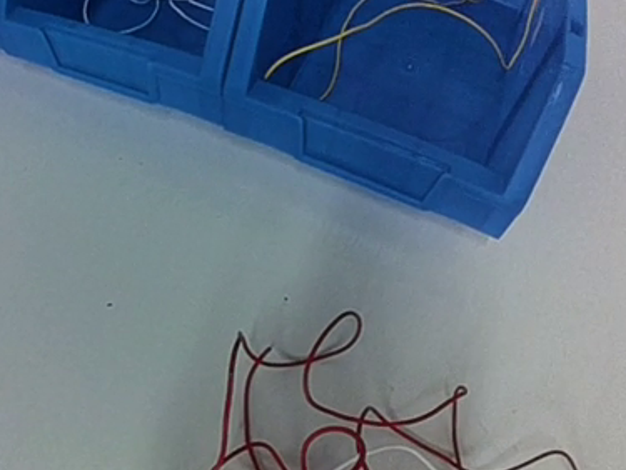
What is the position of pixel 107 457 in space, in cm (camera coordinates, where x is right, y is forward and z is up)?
(-9.0, 23.3, -10.1)

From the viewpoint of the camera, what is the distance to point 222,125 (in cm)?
29.5

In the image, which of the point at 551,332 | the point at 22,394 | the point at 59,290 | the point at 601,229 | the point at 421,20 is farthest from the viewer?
the point at 421,20

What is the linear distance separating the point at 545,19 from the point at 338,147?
0.460 feet

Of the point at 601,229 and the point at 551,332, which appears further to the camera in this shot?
the point at 601,229

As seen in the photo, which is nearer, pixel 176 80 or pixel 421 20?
pixel 176 80

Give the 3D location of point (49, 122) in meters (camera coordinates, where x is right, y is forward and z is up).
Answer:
(-0.156, 0.312, 0.068)

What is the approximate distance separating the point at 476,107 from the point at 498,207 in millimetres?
112

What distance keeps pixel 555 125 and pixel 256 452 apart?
19.5 centimetres

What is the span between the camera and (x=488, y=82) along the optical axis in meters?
0.361

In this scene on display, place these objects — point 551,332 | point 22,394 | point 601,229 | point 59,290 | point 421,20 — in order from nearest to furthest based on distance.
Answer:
point 22,394
point 59,290
point 551,332
point 601,229
point 421,20

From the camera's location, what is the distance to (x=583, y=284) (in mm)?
304

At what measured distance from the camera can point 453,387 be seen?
0.881 ft

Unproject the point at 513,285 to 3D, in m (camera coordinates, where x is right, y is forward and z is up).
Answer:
(0.109, 0.298, -0.027)

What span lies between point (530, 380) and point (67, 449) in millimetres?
227

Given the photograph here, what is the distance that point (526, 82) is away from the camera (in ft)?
0.934

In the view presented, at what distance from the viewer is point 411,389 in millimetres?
266

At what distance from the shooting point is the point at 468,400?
0.266 m

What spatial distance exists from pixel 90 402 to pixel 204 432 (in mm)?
55

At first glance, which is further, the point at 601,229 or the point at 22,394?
the point at 601,229

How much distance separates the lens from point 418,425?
0.258 metres

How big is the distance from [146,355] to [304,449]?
8.6cm

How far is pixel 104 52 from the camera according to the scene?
0.277 metres
